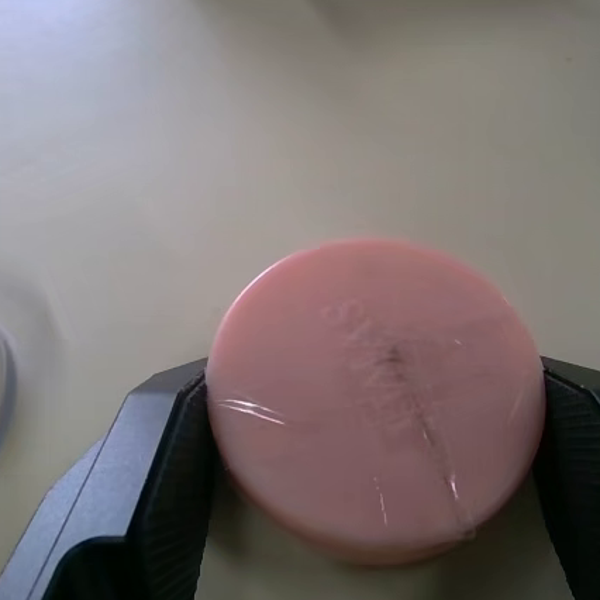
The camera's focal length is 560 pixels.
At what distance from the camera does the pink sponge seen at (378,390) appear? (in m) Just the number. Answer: 0.086
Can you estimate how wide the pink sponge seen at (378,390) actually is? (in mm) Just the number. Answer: 52
